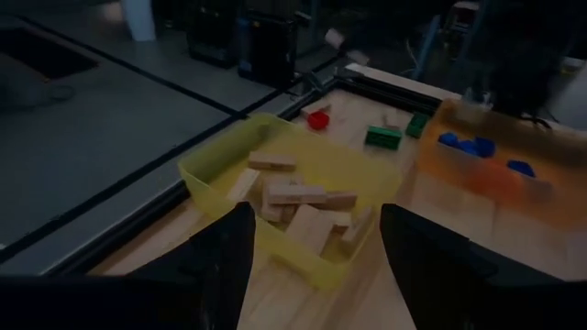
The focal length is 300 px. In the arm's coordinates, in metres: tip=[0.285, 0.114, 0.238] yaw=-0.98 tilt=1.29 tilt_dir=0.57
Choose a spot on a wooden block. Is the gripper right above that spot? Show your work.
Wooden block: pixel (263, 160)
Going straight down, the gripper lands: below the picture
Offset right in the picture ≈ -0.046 m
Offset up in the picture ≈ 0.317 m
Picture right, in the arm's axes = (cos(yaw), sin(yaw)) = (cos(-0.98), sin(-0.98)) = (0.557, -0.830)
Picture up, in the arm's axes = (-sin(yaw), cos(yaw)) = (0.830, 0.557)
Move = offset right × picture right + offset up × picture up = -0.046 × (0.557, -0.830) + 0.317 × (0.830, 0.557) = (0.237, 0.215) m
Target = tip + move = (0.285, 0.114) + (0.237, 0.215) = (0.522, 0.329) m
Length of the move = √(0.237² + 0.215²) = 0.320 m
Lined up (within 0.02 m)? 0.320 ≥ 0.02, so no
